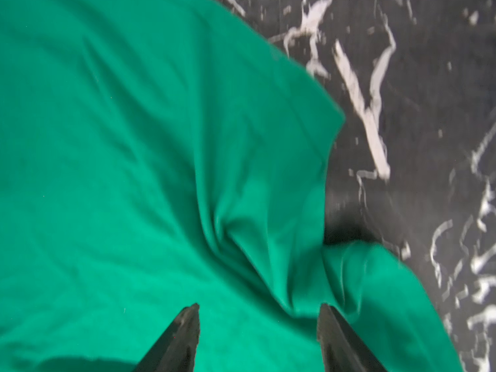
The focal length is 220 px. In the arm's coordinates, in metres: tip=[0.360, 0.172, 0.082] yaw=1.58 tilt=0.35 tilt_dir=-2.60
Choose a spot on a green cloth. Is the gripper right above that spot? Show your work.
Green cloth: pixel (144, 134)
Going straight down, the gripper lands at: (277, 252)
Offset right in the image ~ -0.097 m
Offset up in the image ~ 0.076 m
Image right, in the arm's axes = (cos(yaw), sin(yaw)) = (cos(1.58), sin(1.58)) = (-0.009, 1.000)
Image up, in the arm's axes = (-sin(yaw), cos(yaw)) = (-1.000, -0.009)
Move = offset right * image right + offset up * image up = -0.097 * (-0.009, 1.000) + 0.076 * (-1.000, -0.009) = (-0.075, -0.098) m
Target = tip + move = (0.360, 0.172) + (-0.075, -0.098) = (0.285, 0.074) m
Distance to move = sqrt((-0.075)**2 + (-0.098)**2) = 0.123 m
Lined up (within 0.02 m)? 0.123 >= 0.02, so no
